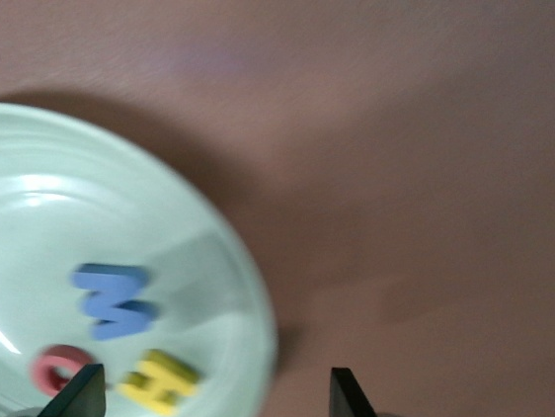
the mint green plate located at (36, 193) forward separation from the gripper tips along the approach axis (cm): 0.5
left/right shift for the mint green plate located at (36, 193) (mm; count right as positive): -78
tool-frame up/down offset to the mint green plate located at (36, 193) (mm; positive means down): -83
